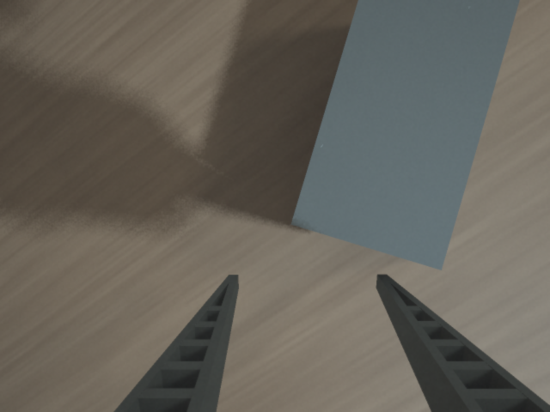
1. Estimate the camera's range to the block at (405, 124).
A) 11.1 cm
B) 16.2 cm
A)
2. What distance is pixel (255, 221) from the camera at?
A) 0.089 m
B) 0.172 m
B)
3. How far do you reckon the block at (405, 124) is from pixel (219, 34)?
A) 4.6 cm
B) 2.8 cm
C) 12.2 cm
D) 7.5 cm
C)
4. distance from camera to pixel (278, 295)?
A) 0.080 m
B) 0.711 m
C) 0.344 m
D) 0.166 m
D)
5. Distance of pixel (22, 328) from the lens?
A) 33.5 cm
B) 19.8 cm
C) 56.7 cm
B)
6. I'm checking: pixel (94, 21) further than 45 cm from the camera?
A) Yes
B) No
B)
